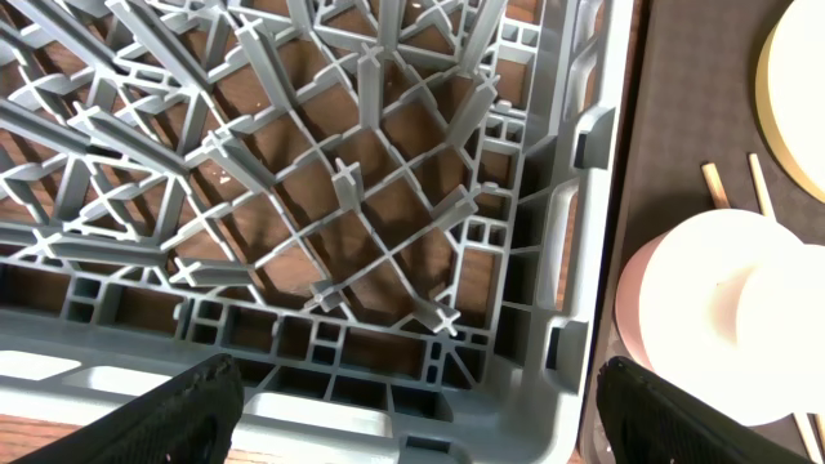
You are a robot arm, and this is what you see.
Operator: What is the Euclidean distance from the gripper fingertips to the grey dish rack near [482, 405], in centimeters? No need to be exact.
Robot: The gap between the jaw tips and the grey dish rack is about 14 centimeters.
